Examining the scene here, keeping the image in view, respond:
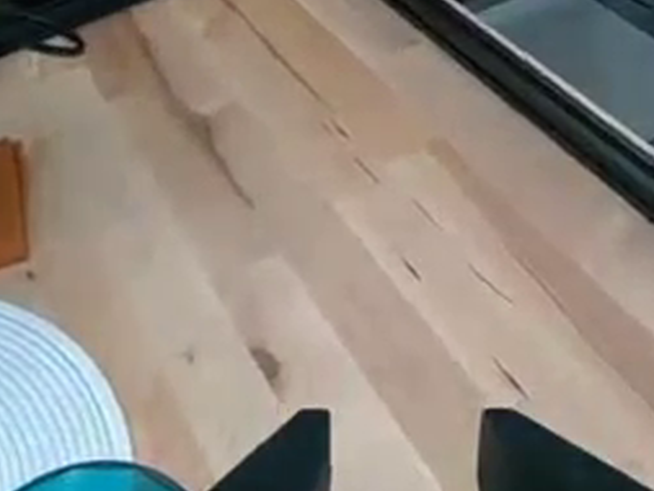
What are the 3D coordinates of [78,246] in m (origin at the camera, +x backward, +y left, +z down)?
(-0.522, 0.155, 0.001)

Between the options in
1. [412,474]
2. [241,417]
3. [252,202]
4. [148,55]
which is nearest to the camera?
[412,474]

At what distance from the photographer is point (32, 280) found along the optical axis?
0.507 meters

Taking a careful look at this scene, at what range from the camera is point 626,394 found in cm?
39.1

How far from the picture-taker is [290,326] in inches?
17.75

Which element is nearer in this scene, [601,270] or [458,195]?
[601,270]

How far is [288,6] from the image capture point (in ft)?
2.251

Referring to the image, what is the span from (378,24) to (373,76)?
2.62 inches

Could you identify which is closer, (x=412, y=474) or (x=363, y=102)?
(x=412, y=474)

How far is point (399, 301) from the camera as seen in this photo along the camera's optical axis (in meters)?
0.453

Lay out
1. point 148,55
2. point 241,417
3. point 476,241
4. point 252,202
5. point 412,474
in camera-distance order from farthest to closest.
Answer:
point 148,55 > point 252,202 > point 476,241 > point 241,417 > point 412,474

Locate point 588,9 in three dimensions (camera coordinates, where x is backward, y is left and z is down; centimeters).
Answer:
(-194.4, -59.5, -53.8)

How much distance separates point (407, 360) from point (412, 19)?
0.317 m

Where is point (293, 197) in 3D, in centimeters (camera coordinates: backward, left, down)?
(-52.3, 2.1, -2.9)

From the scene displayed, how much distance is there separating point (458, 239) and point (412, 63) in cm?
17.9

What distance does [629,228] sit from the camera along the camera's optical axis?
46.4 centimetres

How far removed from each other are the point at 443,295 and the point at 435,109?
0.538ft

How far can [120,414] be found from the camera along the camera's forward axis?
1.384 feet

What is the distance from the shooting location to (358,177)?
528mm

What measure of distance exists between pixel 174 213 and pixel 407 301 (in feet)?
0.550

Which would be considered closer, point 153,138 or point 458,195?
point 458,195

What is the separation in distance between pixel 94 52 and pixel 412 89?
10.66 inches

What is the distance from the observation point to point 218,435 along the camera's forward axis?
1.342ft
